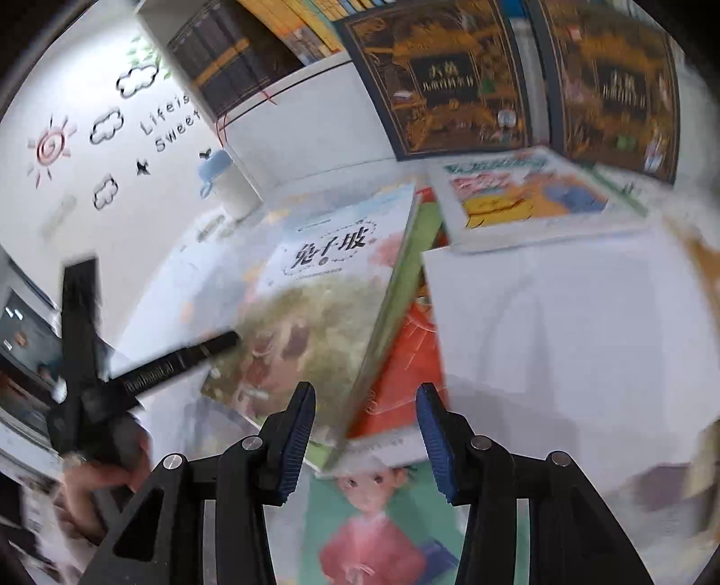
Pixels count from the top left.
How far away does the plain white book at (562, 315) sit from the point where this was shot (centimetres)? 12.0
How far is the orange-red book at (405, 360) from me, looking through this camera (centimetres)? 15.4
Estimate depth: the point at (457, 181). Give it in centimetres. 23.9
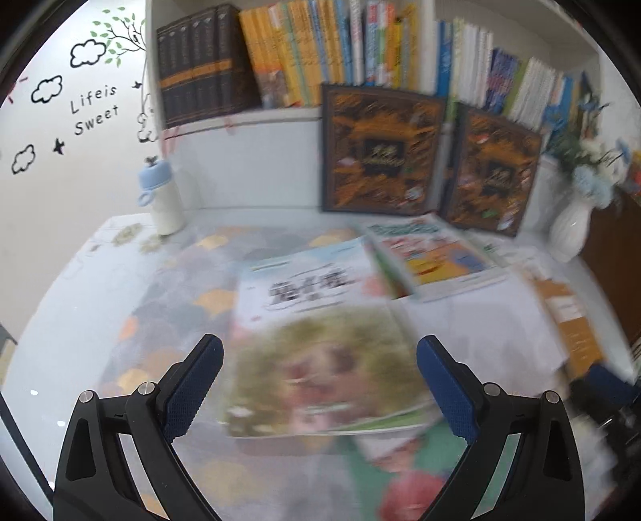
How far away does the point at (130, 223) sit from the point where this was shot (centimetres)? 46.3
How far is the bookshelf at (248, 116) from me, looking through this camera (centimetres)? 34.8
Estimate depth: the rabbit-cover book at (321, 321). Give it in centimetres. 23.3
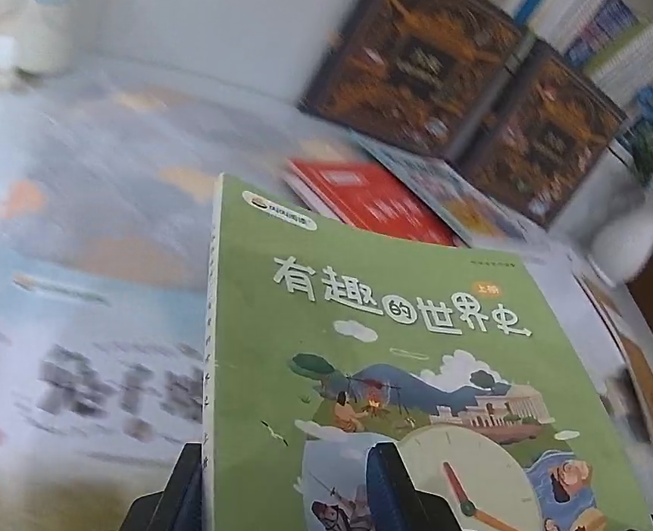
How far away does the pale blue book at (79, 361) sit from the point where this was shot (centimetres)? 18.8
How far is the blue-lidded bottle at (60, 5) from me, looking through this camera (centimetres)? 32.7
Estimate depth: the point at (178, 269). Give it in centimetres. 26.1
